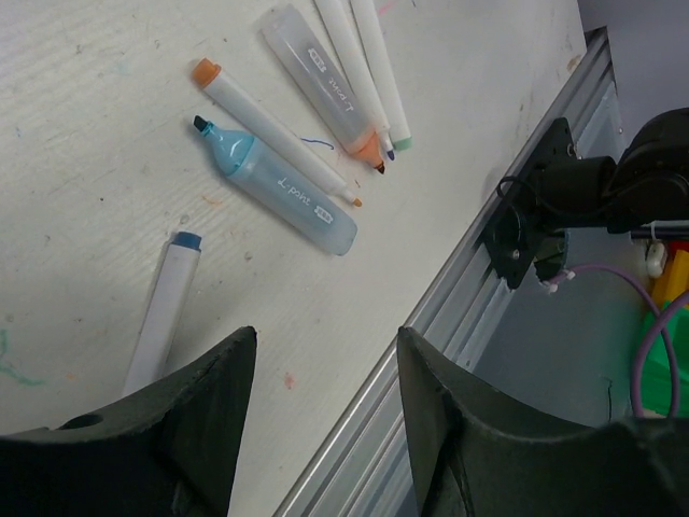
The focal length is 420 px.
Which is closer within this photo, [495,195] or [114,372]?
[114,372]

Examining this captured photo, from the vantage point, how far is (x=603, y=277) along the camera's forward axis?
0.571m

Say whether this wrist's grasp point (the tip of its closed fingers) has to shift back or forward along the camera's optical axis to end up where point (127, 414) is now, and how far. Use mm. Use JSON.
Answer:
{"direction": "back", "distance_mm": 74}

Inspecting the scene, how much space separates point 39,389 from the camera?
15.0 cm

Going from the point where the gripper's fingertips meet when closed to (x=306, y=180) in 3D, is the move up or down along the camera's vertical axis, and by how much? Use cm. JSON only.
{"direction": "up", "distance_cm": 6.6}

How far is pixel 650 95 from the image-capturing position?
554 millimetres

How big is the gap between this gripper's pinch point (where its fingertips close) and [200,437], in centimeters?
6.6

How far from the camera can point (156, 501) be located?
0.221 feet

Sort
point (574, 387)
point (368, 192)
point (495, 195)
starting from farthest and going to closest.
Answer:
point (574, 387) > point (495, 195) > point (368, 192)

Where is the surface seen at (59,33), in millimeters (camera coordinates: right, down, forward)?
(-105, -82, 150)

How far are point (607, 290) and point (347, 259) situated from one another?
49.5cm

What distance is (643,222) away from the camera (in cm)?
32.0

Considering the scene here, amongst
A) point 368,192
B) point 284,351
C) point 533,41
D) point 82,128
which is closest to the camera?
point 82,128

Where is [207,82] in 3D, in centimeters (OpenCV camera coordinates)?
(-6.2, -7.8, 18.0)

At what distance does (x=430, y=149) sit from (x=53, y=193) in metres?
0.230

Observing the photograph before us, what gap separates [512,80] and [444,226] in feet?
0.574

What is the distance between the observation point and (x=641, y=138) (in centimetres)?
32.1

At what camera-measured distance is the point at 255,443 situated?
0.699ft

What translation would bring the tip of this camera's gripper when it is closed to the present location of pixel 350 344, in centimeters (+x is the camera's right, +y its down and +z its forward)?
(0.8, 2.6, 10.8)

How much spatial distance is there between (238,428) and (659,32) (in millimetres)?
648

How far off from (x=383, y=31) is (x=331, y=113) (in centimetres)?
8.3

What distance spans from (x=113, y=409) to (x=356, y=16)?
0.242 metres

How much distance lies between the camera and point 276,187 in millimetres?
199

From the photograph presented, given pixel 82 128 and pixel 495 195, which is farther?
pixel 495 195

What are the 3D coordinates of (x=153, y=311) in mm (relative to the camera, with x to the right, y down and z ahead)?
(-83, 21, 176)

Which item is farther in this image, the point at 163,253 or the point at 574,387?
the point at 574,387

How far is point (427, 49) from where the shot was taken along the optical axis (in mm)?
295
